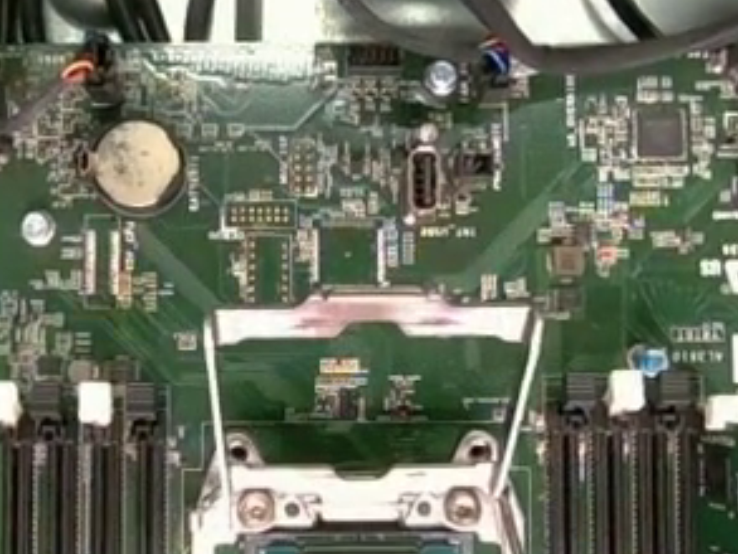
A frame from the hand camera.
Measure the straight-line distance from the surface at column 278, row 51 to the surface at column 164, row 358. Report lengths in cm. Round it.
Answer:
8 centimetres
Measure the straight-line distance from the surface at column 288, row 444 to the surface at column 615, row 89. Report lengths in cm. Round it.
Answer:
11 centimetres
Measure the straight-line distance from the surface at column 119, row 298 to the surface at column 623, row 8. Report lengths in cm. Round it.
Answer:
14 centimetres
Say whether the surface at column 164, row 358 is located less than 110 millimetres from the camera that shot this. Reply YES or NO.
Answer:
NO
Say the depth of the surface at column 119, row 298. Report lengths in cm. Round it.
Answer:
23 centimetres
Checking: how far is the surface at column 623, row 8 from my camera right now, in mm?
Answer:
246 millimetres
